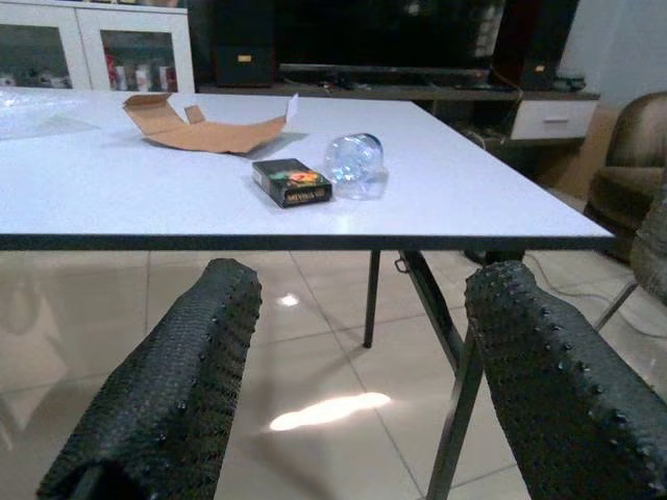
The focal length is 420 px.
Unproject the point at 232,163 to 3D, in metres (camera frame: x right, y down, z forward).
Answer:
(-0.123, -0.100, 0.510)

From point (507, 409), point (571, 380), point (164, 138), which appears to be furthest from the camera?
point (164, 138)

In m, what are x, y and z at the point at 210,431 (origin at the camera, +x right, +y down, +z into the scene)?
(-0.020, 0.029, 0.066)

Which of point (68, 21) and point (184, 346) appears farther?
point (68, 21)

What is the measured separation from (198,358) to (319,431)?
987 mm

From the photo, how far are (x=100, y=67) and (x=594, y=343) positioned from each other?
5.605 ft

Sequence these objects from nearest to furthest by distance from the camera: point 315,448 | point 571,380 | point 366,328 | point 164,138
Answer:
point 571,380
point 164,138
point 315,448
point 366,328

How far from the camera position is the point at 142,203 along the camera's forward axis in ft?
1.295

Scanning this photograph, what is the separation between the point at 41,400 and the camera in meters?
0.992

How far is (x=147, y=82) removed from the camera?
1517mm

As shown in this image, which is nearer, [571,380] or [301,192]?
[571,380]

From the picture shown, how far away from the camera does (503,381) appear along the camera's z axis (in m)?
0.084

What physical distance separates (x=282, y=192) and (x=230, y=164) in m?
0.145

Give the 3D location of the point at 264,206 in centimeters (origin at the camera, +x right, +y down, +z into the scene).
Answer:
(-6.7, -3.7, 40.3)

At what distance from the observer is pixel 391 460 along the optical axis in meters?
0.915

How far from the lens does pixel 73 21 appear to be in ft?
4.388

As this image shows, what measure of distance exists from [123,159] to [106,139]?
0.336ft

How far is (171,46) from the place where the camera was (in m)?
1.473

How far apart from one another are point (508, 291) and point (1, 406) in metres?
1.253

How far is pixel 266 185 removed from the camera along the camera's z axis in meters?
0.425

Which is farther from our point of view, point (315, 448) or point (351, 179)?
point (315, 448)

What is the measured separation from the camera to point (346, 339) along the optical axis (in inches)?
48.90

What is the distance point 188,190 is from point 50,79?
135.4 cm
